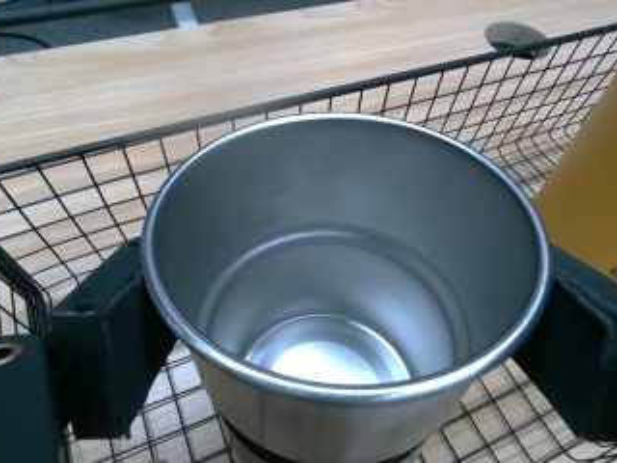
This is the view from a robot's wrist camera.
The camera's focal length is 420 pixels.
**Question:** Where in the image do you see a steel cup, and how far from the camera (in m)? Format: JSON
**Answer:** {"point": [346, 290], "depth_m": 0.135}

